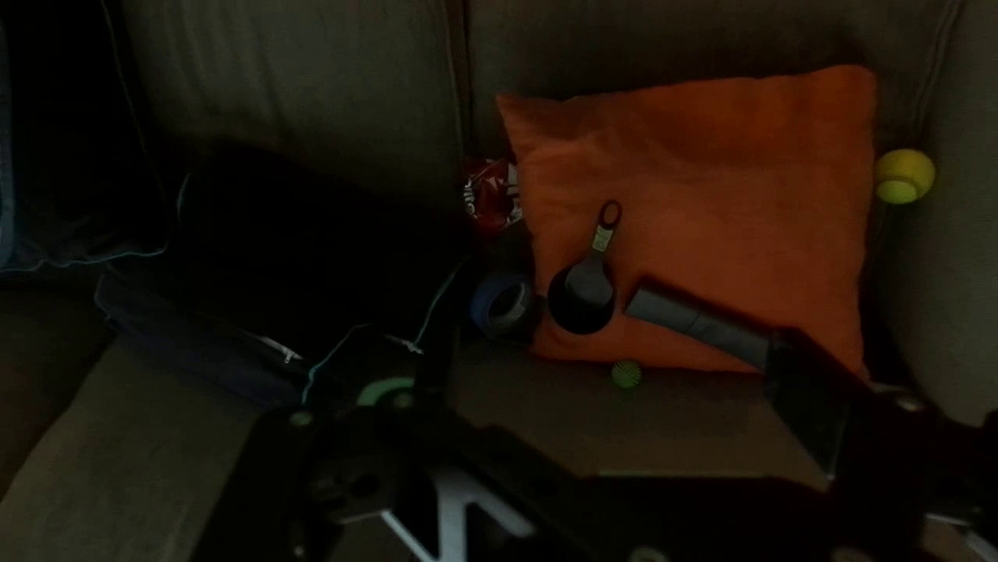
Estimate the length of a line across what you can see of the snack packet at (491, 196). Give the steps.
True size ≈ 9.8 cm
Edges: (487, 159), (495, 233)
Apparent size = √((495 − 487)² + (233 − 159)²) = 74 px
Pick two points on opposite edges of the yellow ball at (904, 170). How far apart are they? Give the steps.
True size ≈ 6.3 cm
Edges: (904, 149), (906, 204)
Apparent size = √((906 − 904)² + (204 − 149)²) = 55 px
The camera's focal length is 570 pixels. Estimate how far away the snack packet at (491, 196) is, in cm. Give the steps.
Depth = focal length × true size / apparent size = 570 × 9.8 / 74 = 75.5 cm
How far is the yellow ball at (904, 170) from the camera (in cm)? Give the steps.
Depth = focal length × true size / apparent size = 570 × 6.3 / 55 = 65.3 cm
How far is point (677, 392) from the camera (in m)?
0.750
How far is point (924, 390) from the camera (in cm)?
68.3
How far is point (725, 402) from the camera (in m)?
0.726
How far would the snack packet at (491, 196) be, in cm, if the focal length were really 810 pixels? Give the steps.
Depth = focal length × true size / apparent size = 810 × 9.8 / 74 = 107.3 cm
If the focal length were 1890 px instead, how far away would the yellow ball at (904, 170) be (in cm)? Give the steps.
Depth = focal length × true size / apparent size = 1890 × 6.3 / 55 = 216.5 cm
